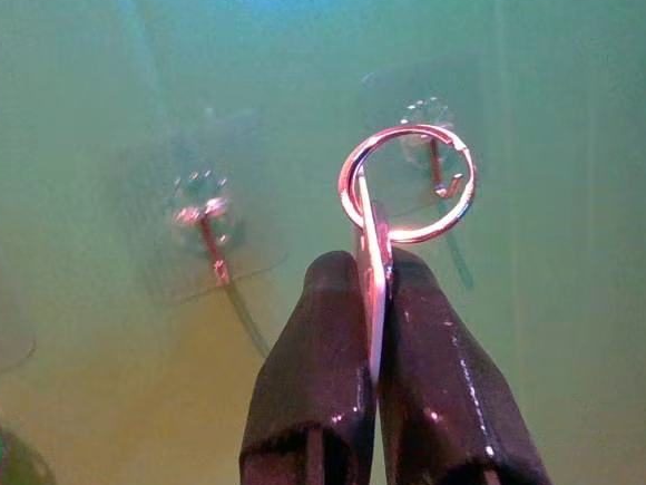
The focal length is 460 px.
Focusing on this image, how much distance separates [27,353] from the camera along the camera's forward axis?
0.461 feet

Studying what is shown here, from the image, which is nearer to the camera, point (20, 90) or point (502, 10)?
point (20, 90)

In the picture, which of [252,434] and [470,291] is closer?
[252,434]

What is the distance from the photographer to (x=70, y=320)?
0.143 m

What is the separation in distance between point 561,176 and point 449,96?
0.242 feet

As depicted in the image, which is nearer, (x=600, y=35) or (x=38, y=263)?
(x=38, y=263)

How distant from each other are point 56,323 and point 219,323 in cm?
5.1

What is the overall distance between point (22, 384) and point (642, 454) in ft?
1.234

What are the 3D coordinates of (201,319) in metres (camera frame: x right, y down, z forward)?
(-0.043, 0.027, 0.159)

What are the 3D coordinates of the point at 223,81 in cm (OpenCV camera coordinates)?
(-3.0, -4.9, 13.7)

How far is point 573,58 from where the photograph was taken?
18.4 centimetres

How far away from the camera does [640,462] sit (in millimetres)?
320

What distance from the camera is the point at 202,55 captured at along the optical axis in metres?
0.133

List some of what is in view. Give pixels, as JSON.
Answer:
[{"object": "small clear hook", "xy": [434, 159]}]

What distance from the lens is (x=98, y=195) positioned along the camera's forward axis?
13.5 centimetres

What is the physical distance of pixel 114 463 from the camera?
162mm

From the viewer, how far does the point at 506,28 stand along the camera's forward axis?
0.168m

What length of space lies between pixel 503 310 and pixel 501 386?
0.163m
